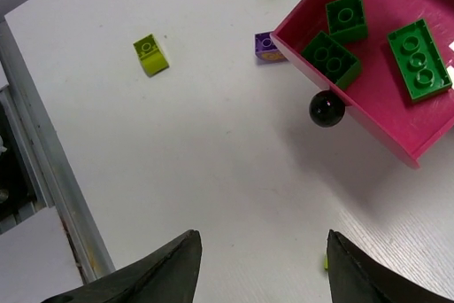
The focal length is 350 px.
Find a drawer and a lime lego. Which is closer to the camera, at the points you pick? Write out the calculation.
Drawer: at (384, 129), depth ≈ 25.2 cm
Lime lego: at (151, 55), depth ≈ 47.5 cm
Depths: 25.2 < 47.5
Closer to the camera: drawer
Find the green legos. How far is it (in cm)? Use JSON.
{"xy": [419, 62], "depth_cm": 27.9}
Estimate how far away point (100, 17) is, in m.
0.547
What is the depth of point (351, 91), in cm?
30.1
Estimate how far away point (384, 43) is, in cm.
29.8
